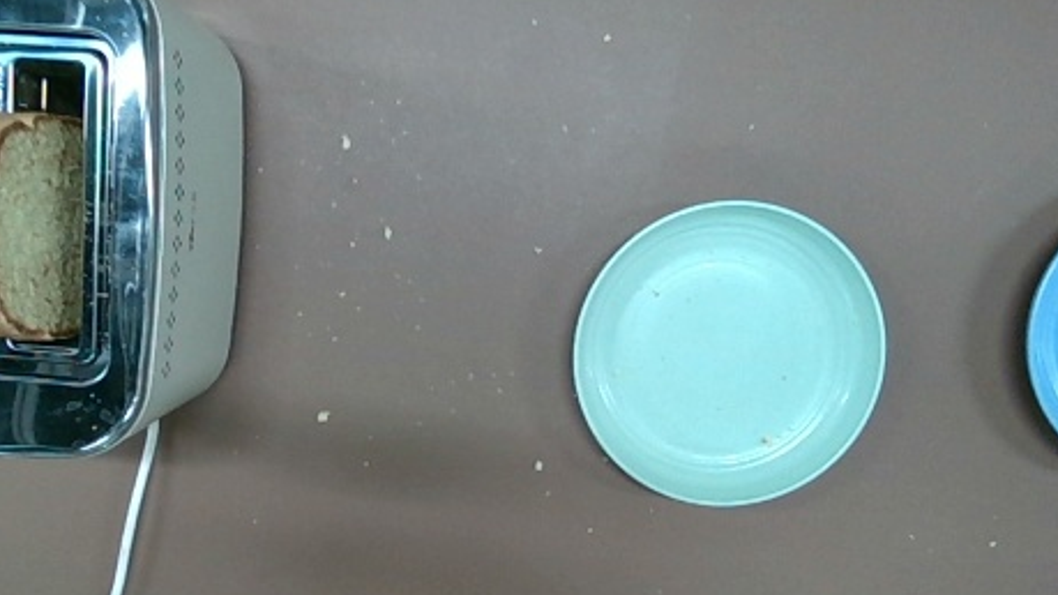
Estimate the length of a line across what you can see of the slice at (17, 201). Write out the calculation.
True size ≈ 10.0 cm
Edges: (17, 114), (17, 337)
Size in pixels = 337 − 114 = 223 px
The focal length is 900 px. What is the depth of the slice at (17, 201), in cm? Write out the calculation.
Distance = focal length × true size / size in pixels = 900 × 10.0 / 223 = 40.4 cm
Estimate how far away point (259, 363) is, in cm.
61.3
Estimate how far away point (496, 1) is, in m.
0.571
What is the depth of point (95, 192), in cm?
42.2
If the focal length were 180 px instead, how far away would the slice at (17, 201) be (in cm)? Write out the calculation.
Distance = focal length × true size / size in pixels = 180 × 10.0 / 223 = 8.1 cm
